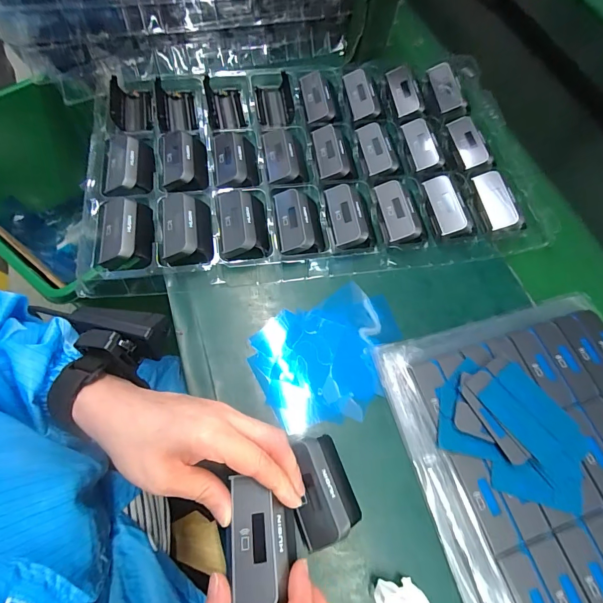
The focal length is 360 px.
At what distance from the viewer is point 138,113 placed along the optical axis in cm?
46.2

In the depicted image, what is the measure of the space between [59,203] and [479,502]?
1025 mm

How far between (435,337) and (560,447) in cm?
13.0

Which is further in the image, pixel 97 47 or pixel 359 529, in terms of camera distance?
pixel 97 47

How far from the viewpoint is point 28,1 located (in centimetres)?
41.5

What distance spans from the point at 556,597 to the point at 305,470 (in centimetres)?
19.8

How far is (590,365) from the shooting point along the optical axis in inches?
13.34

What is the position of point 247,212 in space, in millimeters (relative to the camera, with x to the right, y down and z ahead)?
(-56, -92, 378)

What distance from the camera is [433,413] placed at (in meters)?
0.310

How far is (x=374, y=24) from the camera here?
0.481 metres

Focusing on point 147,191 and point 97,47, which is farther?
point 97,47

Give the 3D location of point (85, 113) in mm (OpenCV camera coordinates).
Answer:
(-442, -385, 744)

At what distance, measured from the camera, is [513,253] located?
411mm

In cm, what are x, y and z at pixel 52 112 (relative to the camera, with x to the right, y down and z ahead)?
(-50.7, -38.5, 74.2)

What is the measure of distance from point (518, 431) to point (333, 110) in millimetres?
406

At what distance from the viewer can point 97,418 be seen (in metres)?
0.235

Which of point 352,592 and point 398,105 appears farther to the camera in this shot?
point 398,105

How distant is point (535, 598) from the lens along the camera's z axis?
0.851 feet

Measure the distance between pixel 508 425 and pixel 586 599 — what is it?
0.124 meters

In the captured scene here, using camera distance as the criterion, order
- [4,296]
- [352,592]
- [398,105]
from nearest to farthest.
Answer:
[352,592] → [4,296] → [398,105]

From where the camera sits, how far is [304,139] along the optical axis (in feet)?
1.472

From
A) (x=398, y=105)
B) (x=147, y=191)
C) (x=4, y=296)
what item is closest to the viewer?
(x=4, y=296)

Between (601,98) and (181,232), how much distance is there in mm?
843
